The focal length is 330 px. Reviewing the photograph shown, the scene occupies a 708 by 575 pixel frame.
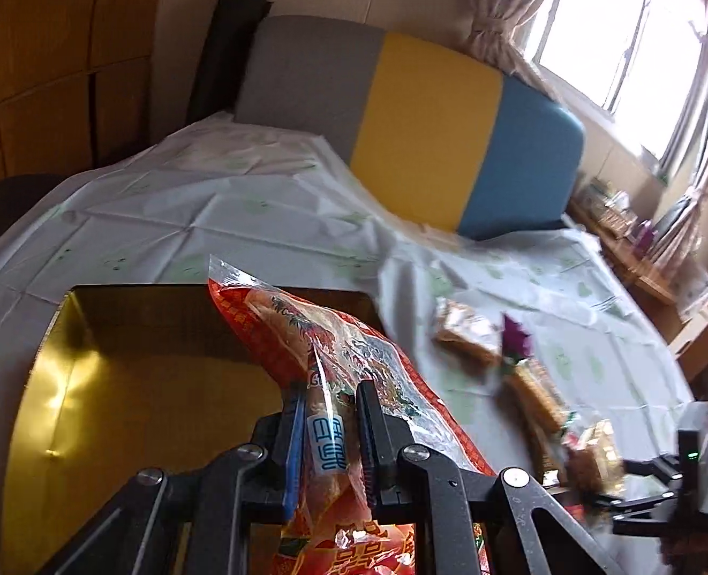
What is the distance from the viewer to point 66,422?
6.45 inches

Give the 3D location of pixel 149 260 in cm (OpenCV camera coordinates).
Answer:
(-22.6, -3.2, 31.4)

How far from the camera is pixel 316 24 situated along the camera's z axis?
2.359 feet

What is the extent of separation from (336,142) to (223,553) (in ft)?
3.103

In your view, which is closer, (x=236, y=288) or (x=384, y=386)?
(x=384, y=386)

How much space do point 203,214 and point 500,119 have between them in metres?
0.867

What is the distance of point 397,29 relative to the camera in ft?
2.798

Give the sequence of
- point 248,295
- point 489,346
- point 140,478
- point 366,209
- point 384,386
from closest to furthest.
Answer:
point 140,478
point 384,386
point 248,295
point 489,346
point 366,209

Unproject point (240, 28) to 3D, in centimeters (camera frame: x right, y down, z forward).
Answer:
(-32.9, -81.0, 73.7)

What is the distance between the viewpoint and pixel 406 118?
830 millimetres

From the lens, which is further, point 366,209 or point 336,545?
point 366,209

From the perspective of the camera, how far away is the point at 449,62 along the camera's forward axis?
75.6 centimetres

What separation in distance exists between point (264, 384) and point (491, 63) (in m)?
1.085

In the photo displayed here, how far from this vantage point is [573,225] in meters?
0.950

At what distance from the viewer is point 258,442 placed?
80 mm

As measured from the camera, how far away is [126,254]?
12.24 inches

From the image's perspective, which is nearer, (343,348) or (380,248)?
(343,348)

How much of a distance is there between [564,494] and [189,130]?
37.03 inches

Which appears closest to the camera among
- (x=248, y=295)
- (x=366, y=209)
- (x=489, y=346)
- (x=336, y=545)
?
(x=336, y=545)

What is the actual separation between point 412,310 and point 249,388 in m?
0.188

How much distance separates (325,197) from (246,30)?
740 millimetres

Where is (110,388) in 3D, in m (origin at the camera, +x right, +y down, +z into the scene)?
(-0.193, 0.080, 0.200)

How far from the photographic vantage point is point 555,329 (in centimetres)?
43.7
